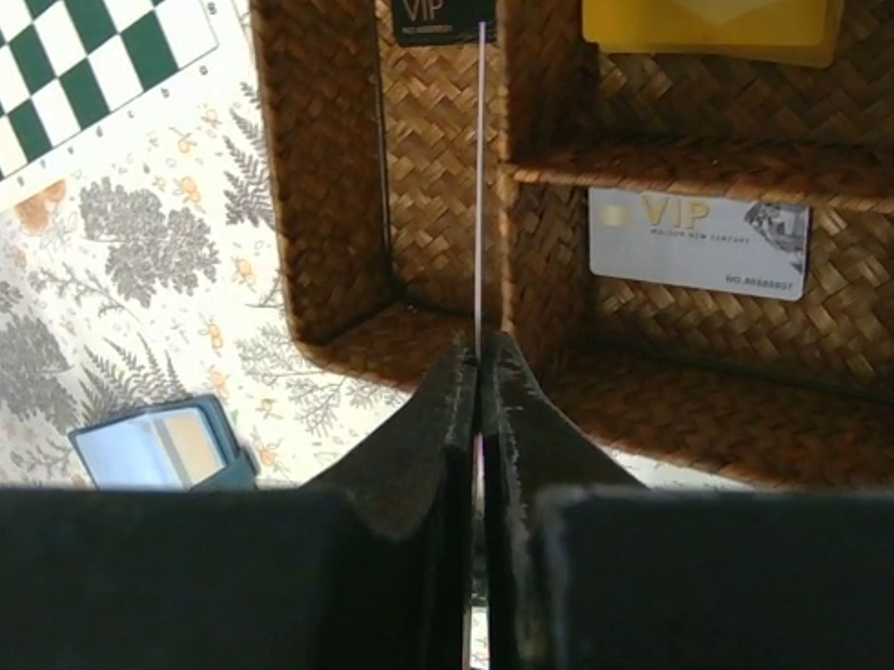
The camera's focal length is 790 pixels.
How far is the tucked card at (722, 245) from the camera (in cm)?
30.6
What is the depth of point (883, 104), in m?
0.273
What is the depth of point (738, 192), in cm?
23.0
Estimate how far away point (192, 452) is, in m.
0.543
